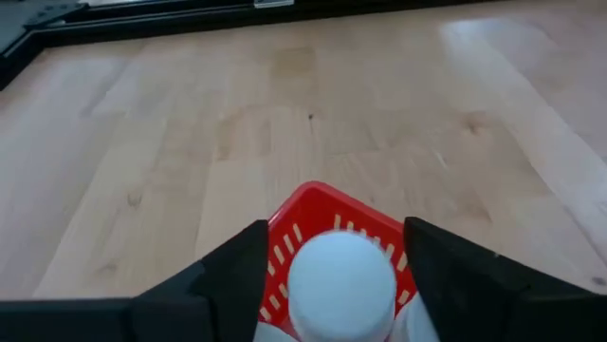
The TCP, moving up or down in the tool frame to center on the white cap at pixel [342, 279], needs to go 0.01 m down.
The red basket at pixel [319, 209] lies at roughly 0.15 m from the camera.
